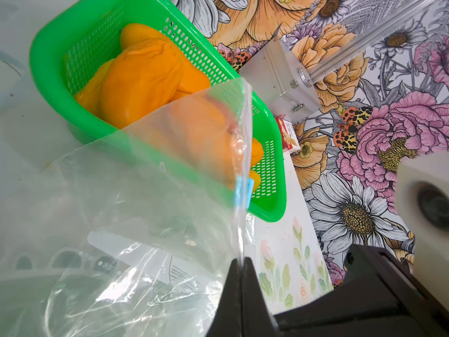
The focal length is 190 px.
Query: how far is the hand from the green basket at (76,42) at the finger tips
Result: It's 10 inches.
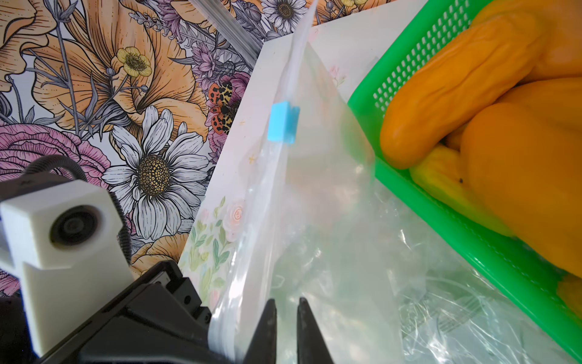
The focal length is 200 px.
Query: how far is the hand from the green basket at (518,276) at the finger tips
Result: It's 7 inches.
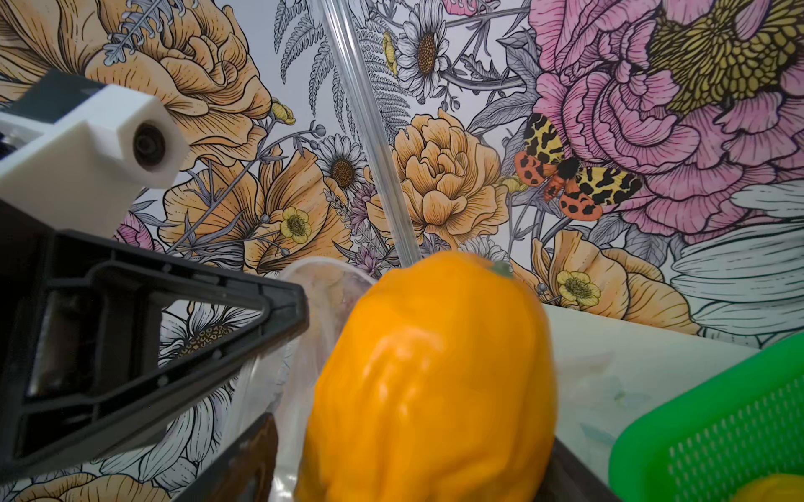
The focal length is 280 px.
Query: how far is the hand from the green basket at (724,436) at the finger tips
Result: It's 11 inches.
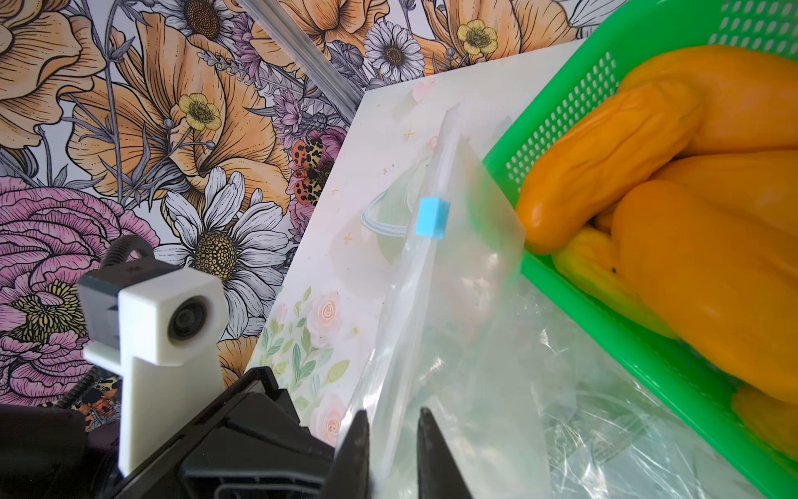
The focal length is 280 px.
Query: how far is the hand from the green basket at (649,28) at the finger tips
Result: It's 15 inches.
